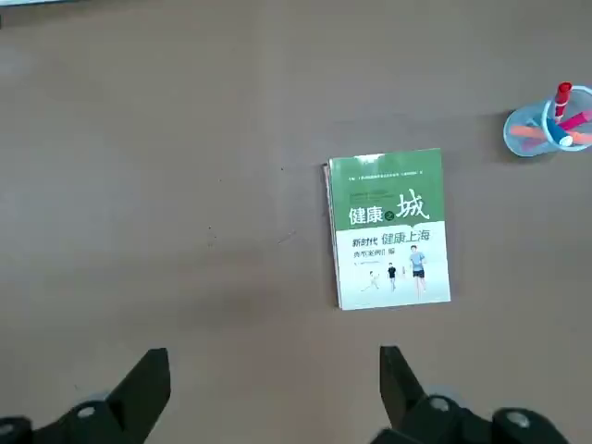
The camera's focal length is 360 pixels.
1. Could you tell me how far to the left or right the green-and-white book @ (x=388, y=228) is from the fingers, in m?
It's 0.150m to the right.
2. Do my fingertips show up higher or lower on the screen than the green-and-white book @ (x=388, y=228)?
In the frame, the fingertips appear lower than the green-and-white book @ (x=388, y=228).
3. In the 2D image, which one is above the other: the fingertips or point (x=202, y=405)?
In the 2D image, the fingertips are above point (x=202, y=405).
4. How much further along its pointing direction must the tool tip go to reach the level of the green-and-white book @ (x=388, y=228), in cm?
40.6cm more.
